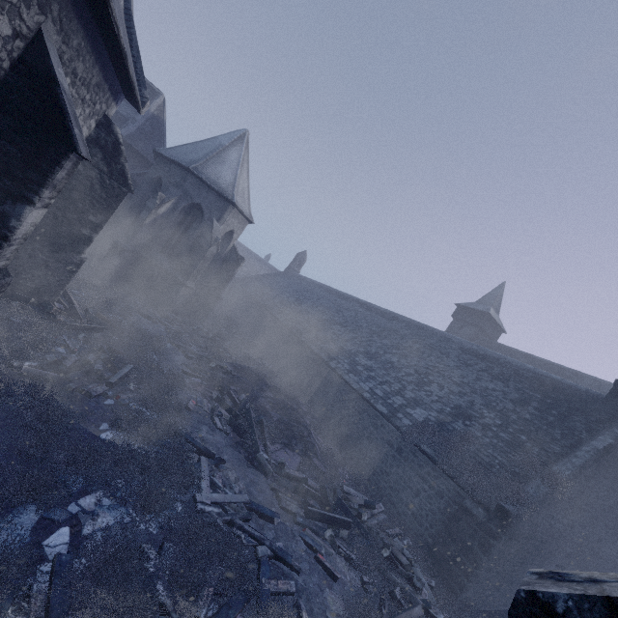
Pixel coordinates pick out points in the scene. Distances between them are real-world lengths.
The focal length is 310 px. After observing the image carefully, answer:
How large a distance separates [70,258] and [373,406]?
1321cm

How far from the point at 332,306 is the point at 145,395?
2369 cm

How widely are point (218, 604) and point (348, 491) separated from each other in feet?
20.7

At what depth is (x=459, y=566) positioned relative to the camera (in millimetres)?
9125

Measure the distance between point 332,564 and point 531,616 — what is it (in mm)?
7304

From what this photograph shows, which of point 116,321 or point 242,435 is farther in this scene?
point 116,321

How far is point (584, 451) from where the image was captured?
10.8m

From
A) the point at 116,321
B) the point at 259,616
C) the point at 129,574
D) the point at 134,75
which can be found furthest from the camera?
the point at 116,321

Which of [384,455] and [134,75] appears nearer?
[134,75]

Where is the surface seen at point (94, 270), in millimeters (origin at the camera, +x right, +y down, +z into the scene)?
(-10935, -1941, 15727)

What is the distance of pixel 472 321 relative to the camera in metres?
33.4

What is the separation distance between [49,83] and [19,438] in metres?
5.68

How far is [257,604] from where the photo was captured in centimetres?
489

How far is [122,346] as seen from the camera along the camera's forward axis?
1018cm

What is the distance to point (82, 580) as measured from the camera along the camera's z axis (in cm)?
383

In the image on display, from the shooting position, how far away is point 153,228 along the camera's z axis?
647 inches

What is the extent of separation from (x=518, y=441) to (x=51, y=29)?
657 inches

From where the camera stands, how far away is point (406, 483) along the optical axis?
11.9 meters

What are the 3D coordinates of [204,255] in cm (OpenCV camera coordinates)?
(-579, -296, 1706)

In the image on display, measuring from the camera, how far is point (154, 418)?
25.1ft

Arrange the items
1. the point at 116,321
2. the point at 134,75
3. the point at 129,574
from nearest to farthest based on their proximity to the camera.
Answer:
the point at 129,574, the point at 134,75, the point at 116,321

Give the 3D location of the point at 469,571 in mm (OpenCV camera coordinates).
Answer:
(4622, 7537, 8883)

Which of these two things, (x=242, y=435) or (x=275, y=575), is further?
(x=242, y=435)
